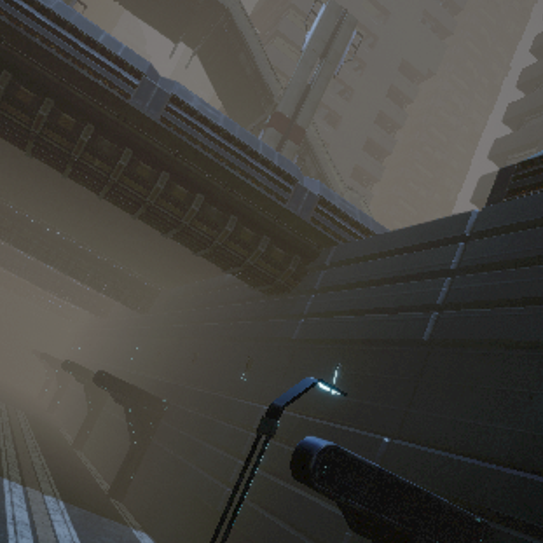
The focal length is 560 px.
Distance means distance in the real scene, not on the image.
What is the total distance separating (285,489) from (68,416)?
116ft

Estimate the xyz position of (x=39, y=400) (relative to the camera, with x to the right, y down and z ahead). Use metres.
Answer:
(-26.14, 14.54, 58.99)

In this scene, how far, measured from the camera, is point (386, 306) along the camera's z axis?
1515 centimetres

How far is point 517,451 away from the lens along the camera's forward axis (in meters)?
10.00

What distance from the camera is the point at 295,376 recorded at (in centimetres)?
1749

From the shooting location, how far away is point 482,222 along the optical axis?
13.8 metres

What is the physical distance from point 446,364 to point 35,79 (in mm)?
13662

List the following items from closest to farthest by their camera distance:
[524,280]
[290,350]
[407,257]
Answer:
[524,280] → [407,257] → [290,350]

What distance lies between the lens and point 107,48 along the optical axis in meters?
17.1

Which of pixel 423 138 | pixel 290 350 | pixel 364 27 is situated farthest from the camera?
pixel 423 138

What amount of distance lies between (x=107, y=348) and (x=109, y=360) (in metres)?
3.19

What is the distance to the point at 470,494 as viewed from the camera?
9973 millimetres

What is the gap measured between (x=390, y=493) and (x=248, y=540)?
788 centimetres

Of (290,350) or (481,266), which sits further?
(290,350)

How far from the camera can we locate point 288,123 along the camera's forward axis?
32806 mm

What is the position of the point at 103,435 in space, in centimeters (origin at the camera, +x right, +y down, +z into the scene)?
(-1033, 1009, 3243)

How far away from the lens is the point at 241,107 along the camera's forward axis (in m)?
37.1

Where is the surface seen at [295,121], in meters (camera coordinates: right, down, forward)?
(1.17, -8.37, 33.15)

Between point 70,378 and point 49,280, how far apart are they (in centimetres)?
974

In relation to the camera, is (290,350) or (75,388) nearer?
(290,350)

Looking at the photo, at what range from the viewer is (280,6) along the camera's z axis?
57042 millimetres

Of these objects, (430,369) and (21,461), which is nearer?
(430,369)

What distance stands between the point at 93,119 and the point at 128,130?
3.55 feet
